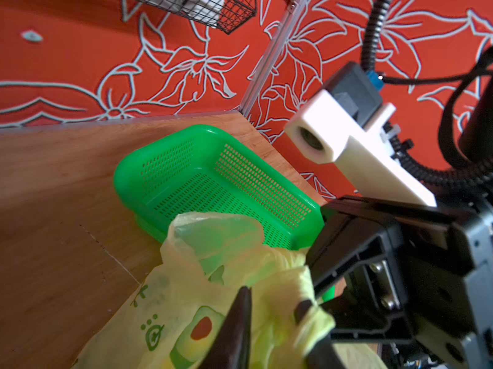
Operator: Do I correct left or right to get aligned with the green perforated basket located at x=197, y=171?
Robot: left
Operator: fingertips to the green perforated basket located at x=197, y=171, forward component along the gripper's axis only (cm)? Roughly is fine. Digits only.
Robot: 37
